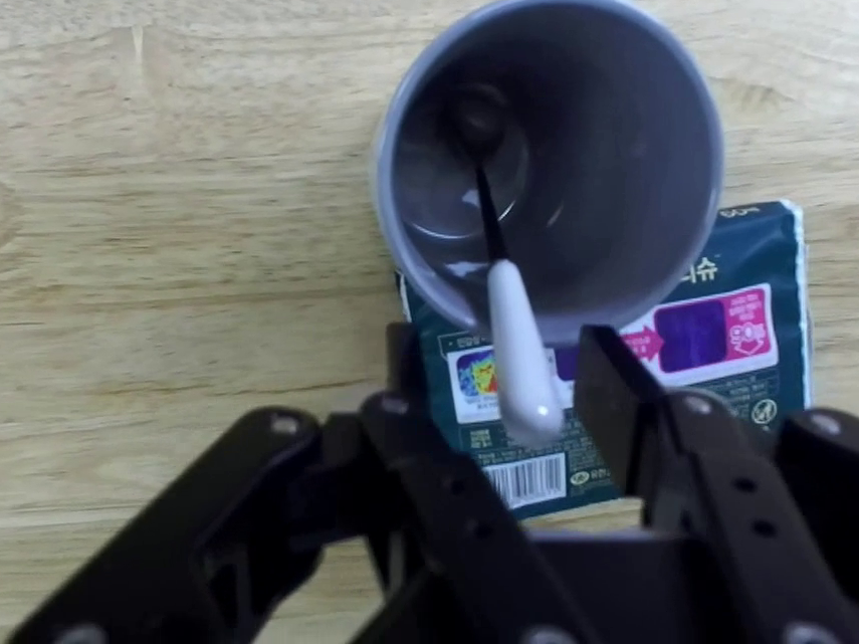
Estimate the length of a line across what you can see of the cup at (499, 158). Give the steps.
Real size ≈ 8.3 cm
Opposite edges: (374, 203), (707, 85)
Apparent size = sqrt((707 - 374)^2 + (203 - 85)^2) = 353 px
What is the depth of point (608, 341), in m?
0.157
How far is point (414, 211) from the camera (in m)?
0.290
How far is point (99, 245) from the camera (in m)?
0.294
